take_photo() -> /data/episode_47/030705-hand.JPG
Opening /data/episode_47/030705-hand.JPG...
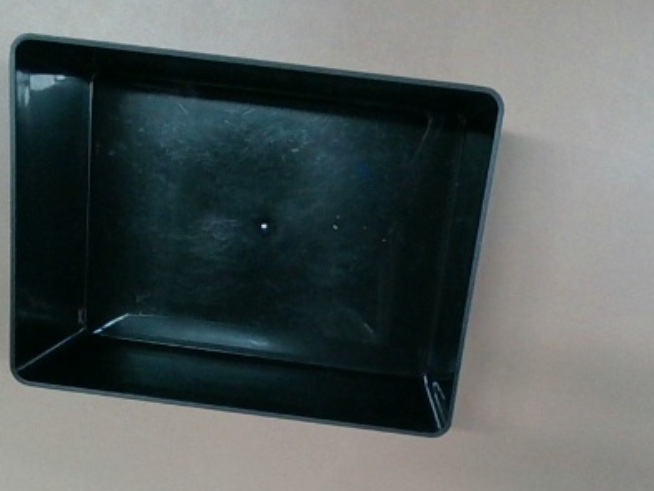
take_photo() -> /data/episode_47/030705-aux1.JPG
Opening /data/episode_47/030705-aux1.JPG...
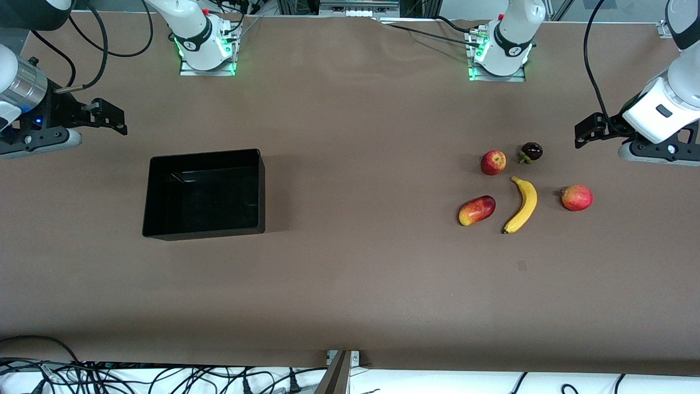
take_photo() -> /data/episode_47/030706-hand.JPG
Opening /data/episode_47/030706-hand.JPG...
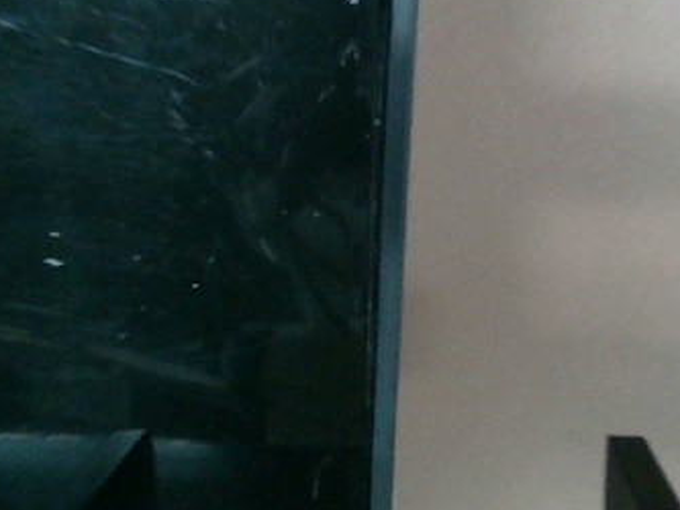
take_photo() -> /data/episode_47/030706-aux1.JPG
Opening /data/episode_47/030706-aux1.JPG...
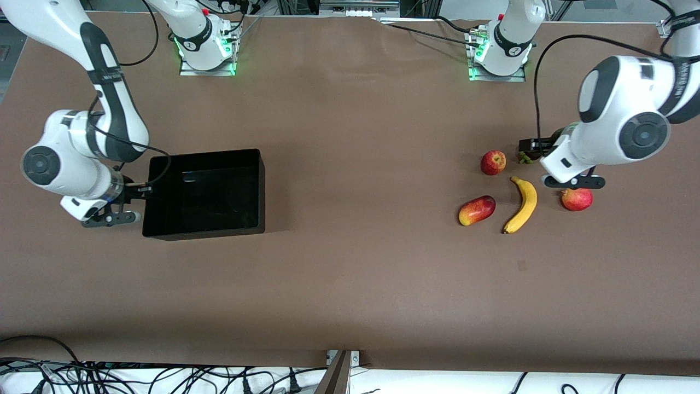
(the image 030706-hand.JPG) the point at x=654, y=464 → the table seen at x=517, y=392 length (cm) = 11
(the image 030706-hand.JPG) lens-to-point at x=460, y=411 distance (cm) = 25
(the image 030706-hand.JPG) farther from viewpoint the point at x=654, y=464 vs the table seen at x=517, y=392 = table seen at x=517, y=392
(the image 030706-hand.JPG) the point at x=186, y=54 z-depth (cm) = 22
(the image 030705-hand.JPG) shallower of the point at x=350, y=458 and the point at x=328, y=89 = point at x=328, y=89
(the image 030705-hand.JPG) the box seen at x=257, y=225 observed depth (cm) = 54
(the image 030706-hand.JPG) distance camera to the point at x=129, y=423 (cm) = 26
